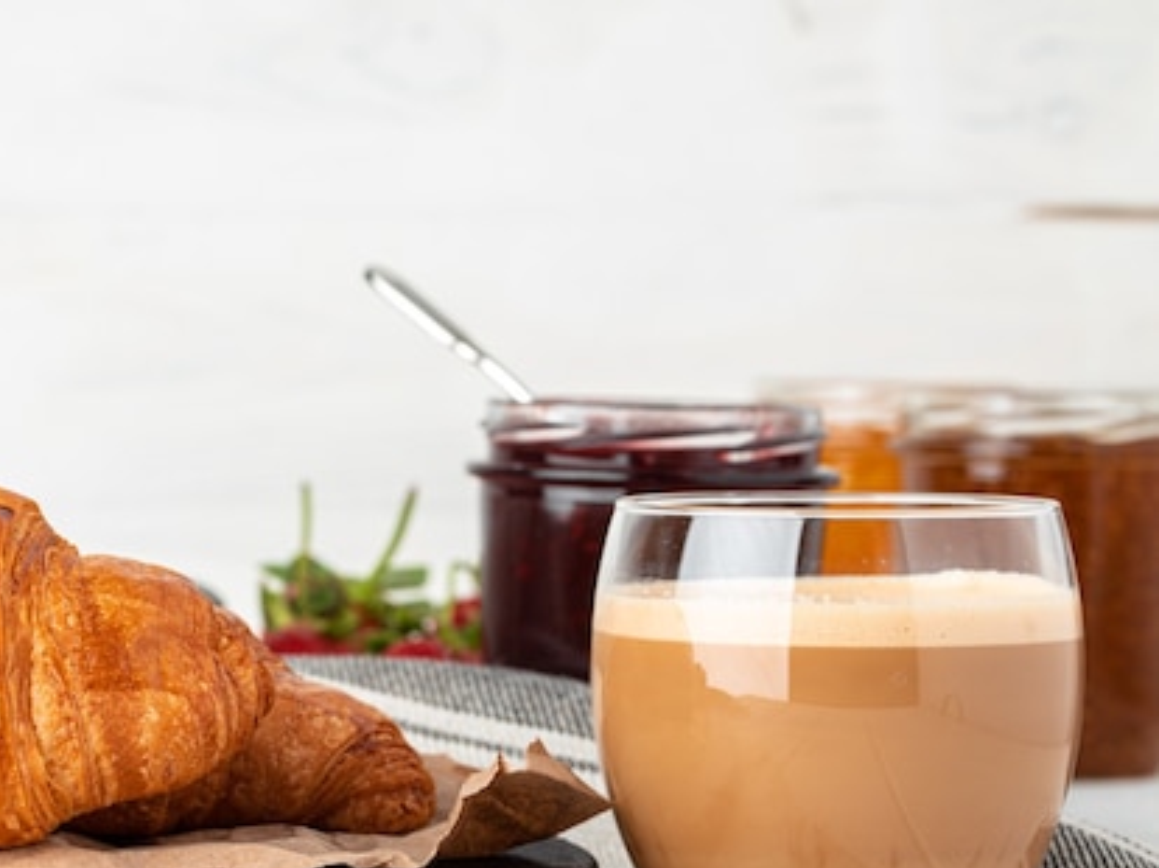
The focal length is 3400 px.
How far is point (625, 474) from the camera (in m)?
0.75
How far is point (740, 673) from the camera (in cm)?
56.6
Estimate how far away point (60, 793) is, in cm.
57.1
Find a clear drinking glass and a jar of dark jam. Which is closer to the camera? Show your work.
Clear drinking glass: at (838, 712), depth ≈ 56.1 cm
Jar of dark jam: at (583, 485), depth ≈ 75.5 cm
Comparison: 56.1 < 75.5
Closer to the camera: clear drinking glass
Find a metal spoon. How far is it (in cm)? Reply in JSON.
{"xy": [443, 331], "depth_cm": 75.1}
